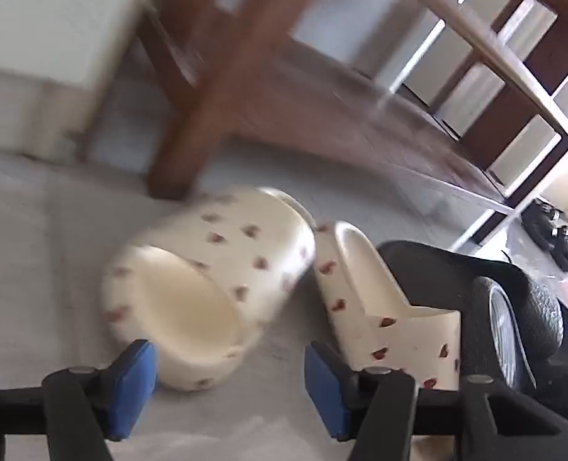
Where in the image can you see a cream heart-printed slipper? column 206, row 288
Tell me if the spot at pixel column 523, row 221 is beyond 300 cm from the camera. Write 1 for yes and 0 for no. 0
